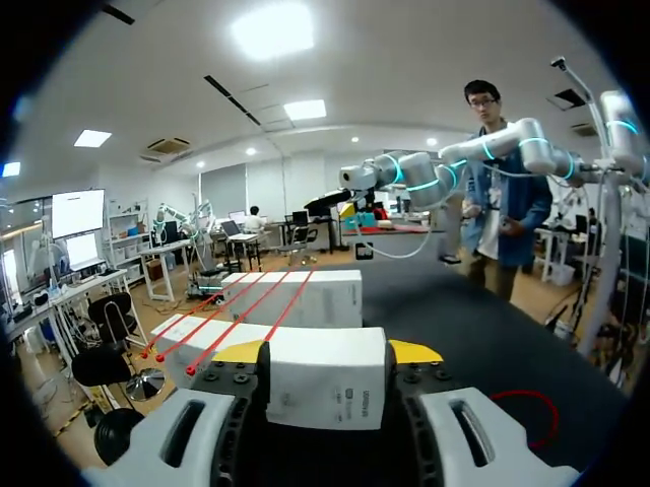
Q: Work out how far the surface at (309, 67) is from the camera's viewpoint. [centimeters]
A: about 171.7 cm
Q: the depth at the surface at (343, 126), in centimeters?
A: about 348.8 cm
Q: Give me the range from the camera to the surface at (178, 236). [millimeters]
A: about 4036 mm
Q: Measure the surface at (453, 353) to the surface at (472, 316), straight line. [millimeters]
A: about 150 mm
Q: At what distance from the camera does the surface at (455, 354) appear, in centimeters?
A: about 28.2 cm
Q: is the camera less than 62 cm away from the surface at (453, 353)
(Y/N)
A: Y
